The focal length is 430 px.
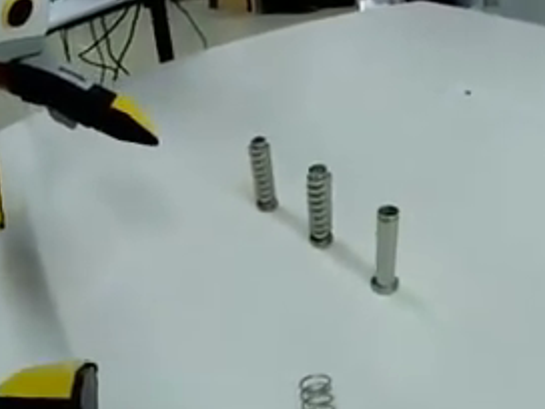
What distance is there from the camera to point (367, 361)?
0.688 feet

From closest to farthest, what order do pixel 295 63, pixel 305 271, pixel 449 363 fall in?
1. pixel 449 363
2. pixel 305 271
3. pixel 295 63

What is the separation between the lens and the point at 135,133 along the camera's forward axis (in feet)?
1.04

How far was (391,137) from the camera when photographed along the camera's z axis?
409mm

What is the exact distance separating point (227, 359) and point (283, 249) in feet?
0.31

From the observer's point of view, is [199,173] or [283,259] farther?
[199,173]

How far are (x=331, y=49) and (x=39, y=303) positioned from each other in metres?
0.60

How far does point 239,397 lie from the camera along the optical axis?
0.663ft

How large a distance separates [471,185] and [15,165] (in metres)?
0.51

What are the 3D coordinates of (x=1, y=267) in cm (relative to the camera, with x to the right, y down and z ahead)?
(-23.3, 5.4, 30.6)

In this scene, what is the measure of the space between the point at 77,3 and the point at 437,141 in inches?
26.33

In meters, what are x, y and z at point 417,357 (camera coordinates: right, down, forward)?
(0.075, 0.083, 0.207)

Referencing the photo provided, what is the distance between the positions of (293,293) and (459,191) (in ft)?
0.54

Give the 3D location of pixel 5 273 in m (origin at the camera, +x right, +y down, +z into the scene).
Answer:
(-0.223, 0.058, 0.299)

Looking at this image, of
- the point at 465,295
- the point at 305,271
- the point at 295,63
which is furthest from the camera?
the point at 295,63

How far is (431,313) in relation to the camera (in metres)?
0.23

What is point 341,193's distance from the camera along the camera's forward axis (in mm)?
338

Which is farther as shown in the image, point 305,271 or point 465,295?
point 305,271

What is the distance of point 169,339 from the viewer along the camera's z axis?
0.24 meters

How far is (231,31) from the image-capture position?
4.09m

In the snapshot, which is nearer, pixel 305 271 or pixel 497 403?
pixel 497 403

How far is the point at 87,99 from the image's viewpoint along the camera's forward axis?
29.9 cm

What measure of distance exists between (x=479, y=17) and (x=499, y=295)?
94.4 centimetres
